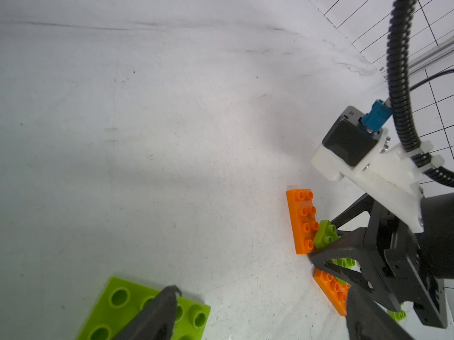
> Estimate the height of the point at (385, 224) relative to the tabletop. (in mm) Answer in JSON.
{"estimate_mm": 85}
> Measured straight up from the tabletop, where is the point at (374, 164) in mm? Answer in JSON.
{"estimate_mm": 96}
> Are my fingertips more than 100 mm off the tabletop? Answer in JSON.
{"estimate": false}
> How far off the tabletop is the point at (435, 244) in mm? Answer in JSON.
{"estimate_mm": 110}
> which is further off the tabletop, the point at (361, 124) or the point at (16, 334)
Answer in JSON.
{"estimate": "point at (361, 124)"}
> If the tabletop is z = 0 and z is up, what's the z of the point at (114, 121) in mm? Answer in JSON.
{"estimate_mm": 0}
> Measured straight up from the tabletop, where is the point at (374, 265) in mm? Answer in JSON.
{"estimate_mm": 76}
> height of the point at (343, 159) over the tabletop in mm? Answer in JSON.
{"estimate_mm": 79}
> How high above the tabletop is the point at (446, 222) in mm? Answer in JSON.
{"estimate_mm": 119}
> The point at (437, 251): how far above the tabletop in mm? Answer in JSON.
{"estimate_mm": 111}
